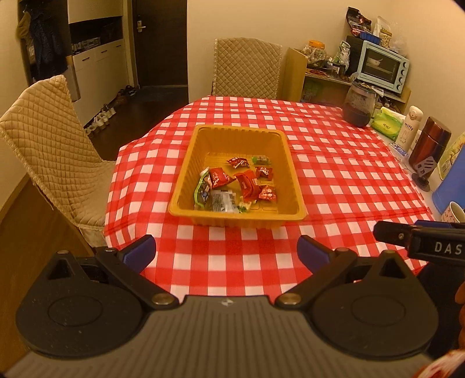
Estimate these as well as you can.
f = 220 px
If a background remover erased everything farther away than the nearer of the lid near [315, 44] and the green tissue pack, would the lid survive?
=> no
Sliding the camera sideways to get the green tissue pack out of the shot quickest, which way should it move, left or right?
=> left
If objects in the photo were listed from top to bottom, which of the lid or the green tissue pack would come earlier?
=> the lid
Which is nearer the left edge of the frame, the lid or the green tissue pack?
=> the lid
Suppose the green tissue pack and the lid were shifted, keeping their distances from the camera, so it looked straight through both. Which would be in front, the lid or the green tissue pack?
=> the green tissue pack
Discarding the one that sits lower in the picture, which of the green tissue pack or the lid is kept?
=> the lid
